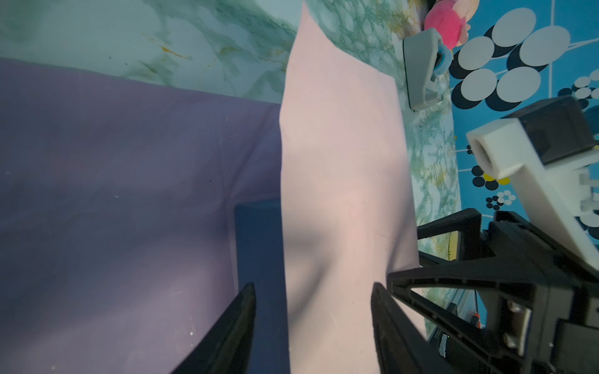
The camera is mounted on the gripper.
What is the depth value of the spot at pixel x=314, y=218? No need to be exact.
98 millimetres
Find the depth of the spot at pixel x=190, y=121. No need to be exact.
135 millimetres
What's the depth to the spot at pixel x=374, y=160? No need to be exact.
134 millimetres
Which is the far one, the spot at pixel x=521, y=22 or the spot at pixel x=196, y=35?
The spot at pixel x=521, y=22
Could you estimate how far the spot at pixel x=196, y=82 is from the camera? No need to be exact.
139 millimetres
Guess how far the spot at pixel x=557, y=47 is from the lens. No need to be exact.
465 millimetres
